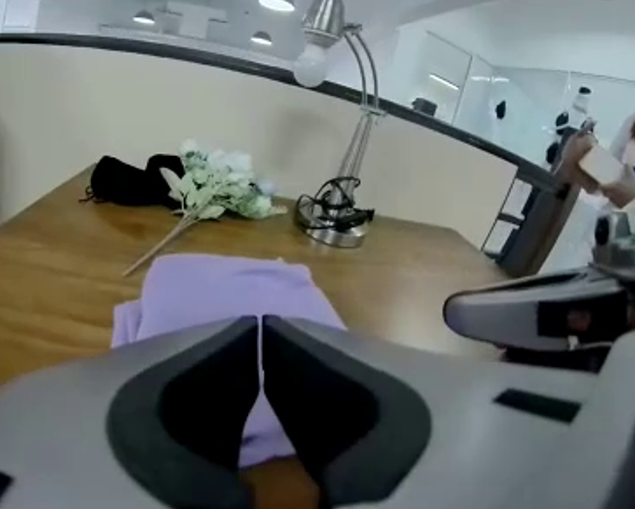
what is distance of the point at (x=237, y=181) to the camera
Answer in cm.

40 centimeters

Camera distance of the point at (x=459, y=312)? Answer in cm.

18 centimeters

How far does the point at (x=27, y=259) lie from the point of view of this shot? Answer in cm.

20 centimeters

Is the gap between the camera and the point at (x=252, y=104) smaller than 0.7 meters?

Yep

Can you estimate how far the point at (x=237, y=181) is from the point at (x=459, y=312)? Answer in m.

0.35 meters

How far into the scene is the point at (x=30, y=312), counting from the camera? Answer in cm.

16 centimeters

